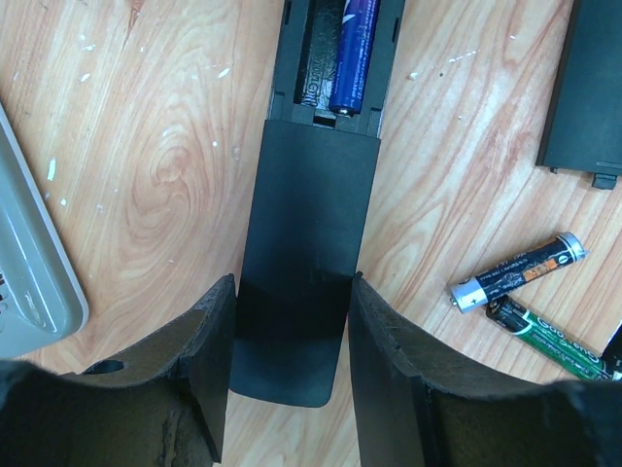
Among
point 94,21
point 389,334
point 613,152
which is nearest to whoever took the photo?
point 389,334

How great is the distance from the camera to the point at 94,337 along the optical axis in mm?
169

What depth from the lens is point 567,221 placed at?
5.53 inches

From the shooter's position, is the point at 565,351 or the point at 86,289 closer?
the point at 565,351

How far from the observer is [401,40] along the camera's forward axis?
0.139 metres

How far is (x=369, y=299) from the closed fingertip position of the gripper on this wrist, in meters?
0.036

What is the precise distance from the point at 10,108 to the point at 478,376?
0.186 metres

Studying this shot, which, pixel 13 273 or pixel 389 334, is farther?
pixel 13 273

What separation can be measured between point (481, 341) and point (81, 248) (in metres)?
0.156

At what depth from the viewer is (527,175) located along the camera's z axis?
14.0 cm

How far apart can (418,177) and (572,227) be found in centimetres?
5.3

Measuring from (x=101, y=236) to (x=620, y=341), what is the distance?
0.192 m

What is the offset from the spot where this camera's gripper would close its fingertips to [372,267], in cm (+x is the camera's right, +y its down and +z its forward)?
(2.8, -0.7, 0.2)

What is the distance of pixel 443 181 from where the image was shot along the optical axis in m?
0.144

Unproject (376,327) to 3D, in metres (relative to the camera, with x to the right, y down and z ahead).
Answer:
(0.016, 0.023, 0.102)

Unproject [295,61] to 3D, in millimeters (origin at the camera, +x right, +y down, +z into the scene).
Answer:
(-5, -53, 131)

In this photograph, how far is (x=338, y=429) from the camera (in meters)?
0.161

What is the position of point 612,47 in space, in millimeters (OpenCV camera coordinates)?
(89, -55, 126)

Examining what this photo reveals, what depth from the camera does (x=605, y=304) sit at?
14.3 cm

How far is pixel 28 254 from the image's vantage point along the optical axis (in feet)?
0.486

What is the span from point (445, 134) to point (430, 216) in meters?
0.028

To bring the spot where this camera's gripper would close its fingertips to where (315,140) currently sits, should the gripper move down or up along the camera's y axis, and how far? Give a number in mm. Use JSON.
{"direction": "up", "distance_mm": 48}

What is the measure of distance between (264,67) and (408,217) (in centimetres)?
7.2

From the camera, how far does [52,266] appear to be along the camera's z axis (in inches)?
5.99

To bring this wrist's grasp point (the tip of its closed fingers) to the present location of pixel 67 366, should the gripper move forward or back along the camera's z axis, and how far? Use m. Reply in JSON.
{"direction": "forward", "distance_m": 0.024}

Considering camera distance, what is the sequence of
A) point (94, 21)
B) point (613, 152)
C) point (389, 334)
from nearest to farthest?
point (389, 334)
point (613, 152)
point (94, 21)

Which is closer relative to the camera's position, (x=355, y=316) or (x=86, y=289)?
(x=355, y=316)
